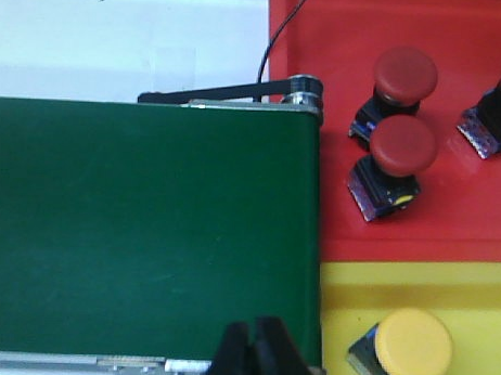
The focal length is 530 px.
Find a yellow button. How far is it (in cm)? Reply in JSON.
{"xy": [412, 340], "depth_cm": 26.1}
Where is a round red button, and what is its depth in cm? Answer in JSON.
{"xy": [402, 143], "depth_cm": 30.1}
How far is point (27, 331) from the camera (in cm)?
26.6
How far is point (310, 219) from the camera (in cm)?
29.2
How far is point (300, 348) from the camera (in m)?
0.27
